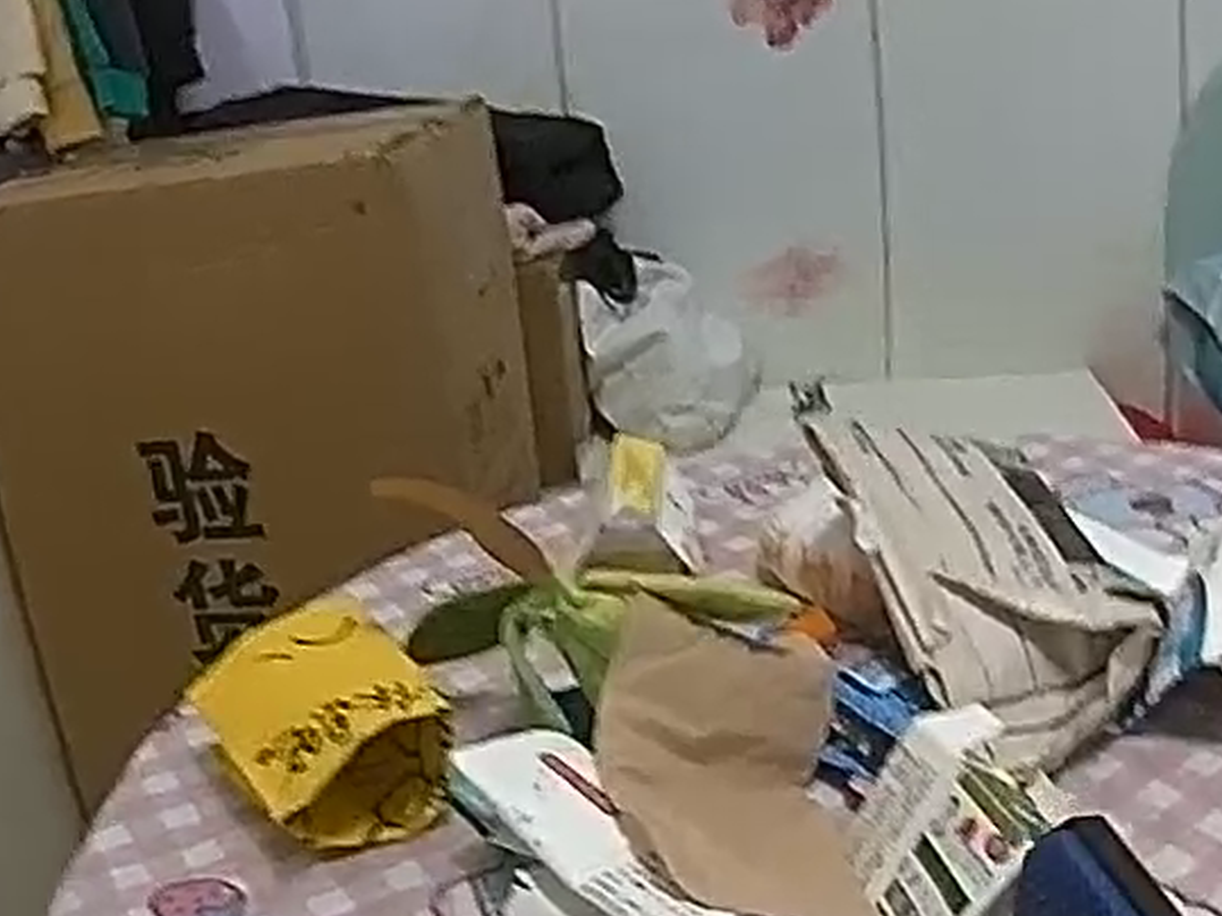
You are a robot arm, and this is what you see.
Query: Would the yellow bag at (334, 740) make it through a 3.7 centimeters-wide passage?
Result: no
